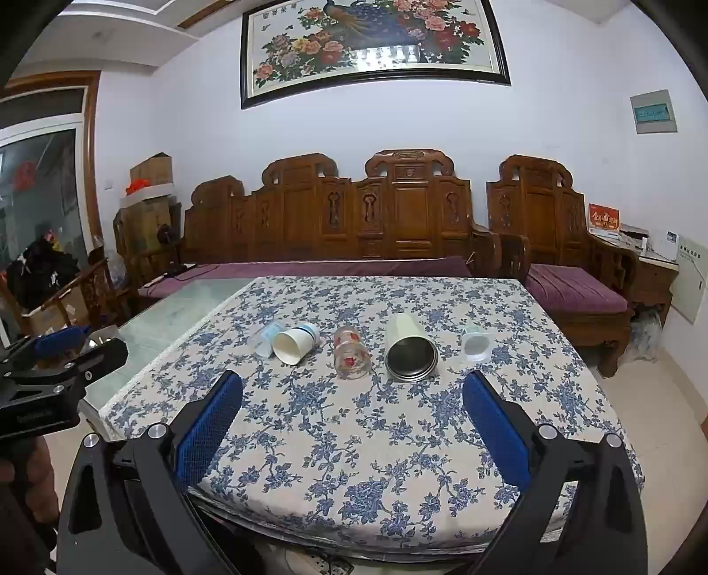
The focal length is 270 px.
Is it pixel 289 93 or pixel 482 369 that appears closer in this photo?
pixel 482 369

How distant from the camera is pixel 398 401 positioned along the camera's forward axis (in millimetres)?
412

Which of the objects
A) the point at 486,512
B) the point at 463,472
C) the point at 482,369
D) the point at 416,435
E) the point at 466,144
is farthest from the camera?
the point at 466,144

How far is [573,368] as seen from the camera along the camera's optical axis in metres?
0.401

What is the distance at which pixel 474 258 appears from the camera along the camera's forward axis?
49.17 inches

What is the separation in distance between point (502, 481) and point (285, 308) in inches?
26.71

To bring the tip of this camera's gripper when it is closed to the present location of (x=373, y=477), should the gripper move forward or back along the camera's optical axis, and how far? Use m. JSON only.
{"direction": "forward", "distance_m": 0.159}

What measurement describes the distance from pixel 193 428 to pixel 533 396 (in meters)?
0.483

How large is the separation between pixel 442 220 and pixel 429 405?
1.283 m

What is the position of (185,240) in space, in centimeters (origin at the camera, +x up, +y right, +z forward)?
(47.9, -138.3, 191.1)

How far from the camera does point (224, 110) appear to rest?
153.3cm

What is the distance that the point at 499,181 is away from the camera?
1.326 metres

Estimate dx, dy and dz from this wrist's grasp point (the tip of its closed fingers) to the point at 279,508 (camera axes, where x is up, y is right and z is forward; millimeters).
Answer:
(-218, -90, 119)

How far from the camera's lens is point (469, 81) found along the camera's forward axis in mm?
1147

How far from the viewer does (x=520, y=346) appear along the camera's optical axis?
502mm

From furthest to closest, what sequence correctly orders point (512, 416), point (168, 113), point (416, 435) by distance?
point (168, 113)
point (416, 435)
point (512, 416)

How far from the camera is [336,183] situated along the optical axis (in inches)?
61.44

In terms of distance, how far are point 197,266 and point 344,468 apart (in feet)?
6.290

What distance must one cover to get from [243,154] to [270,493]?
6.558ft

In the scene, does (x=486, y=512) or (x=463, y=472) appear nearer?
(x=486, y=512)

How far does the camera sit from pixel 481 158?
132.8cm

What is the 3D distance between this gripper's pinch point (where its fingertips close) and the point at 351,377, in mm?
363

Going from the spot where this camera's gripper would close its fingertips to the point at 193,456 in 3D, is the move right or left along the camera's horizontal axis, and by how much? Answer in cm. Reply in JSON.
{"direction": "left", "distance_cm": 5.2}

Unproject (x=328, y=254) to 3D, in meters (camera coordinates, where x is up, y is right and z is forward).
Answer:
(0.271, -0.150, 1.649)

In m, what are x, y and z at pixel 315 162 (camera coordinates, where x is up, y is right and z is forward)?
(0.855, -0.232, 1.550)

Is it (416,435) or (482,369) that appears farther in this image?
(482,369)

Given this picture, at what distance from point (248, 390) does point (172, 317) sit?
1.755 ft
